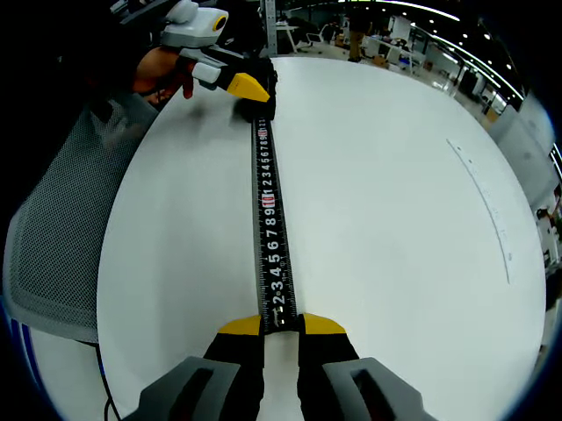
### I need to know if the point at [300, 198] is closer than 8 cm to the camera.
No

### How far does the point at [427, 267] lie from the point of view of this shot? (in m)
I'd say 0.132 m.

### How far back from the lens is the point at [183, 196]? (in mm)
Looks like 168 mm.

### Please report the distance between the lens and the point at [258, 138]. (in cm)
Approximately 17.7 cm.

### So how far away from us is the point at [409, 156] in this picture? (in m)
About 0.186 m from the camera.

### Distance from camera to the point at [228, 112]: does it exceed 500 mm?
No

